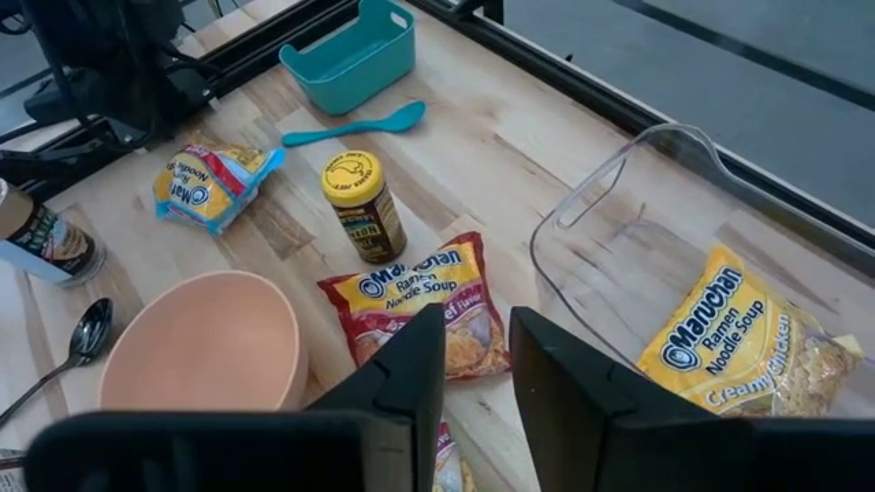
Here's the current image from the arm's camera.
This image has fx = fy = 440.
Given the yellow ramen packet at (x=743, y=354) and the pink bowl at (x=208, y=354), the object more distant from the gripper's fingertips is the pink bowl.
camera-frame move from the yellow ramen packet at (x=743, y=354) to the yellow-lidded jar at (x=353, y=182): 262 mm to the left, 119 mm up and 52 mm forward
